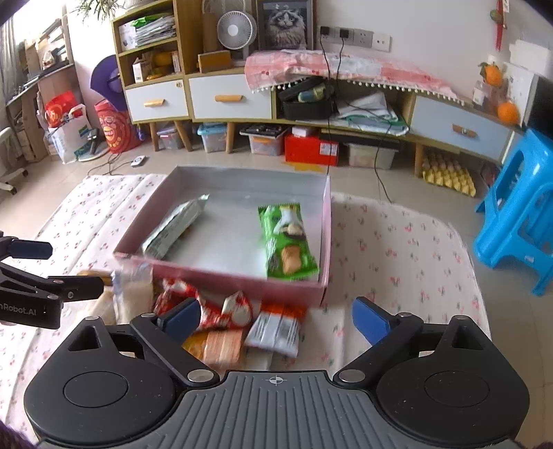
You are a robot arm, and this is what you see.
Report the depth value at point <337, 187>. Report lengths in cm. ~93.4 cm
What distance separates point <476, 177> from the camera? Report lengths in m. ~0.989 m
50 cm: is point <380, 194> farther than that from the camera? Yep
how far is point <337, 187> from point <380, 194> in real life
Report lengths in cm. ~16.5 cm
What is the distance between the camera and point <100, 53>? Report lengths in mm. ~981 mm
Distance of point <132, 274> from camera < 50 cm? Yep
